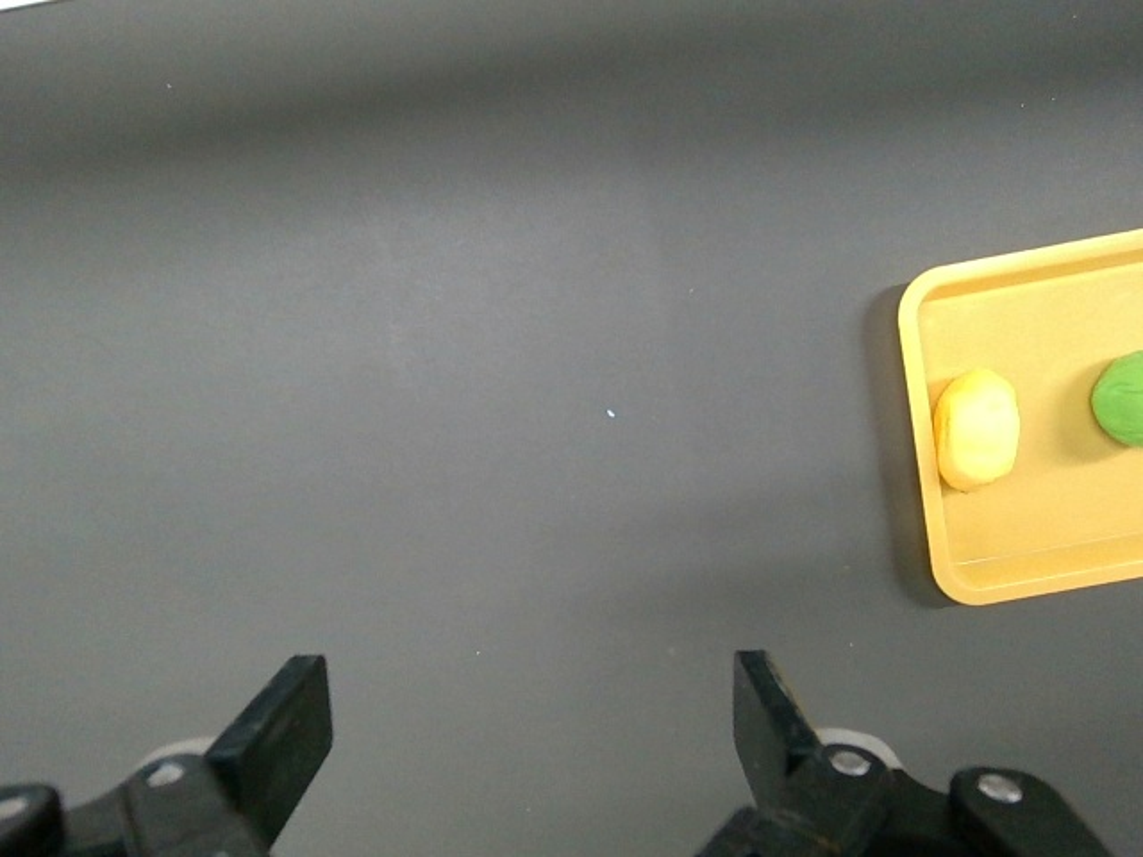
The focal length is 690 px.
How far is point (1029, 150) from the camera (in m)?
0.530
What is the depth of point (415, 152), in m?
0.536
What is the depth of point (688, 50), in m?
0.528
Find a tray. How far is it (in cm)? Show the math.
Position in the image: (1042, 316)
Endpoints: (1017, 254), (1062, 590)
Apparent size = sqrt((1062 - 1017)^2 + (590 - 254)^2) = 339 px
Real size: about 26.1 cm
Depth = focal length * real size / apparent size = 690 * 26.1 / 339 = 53.1 cm
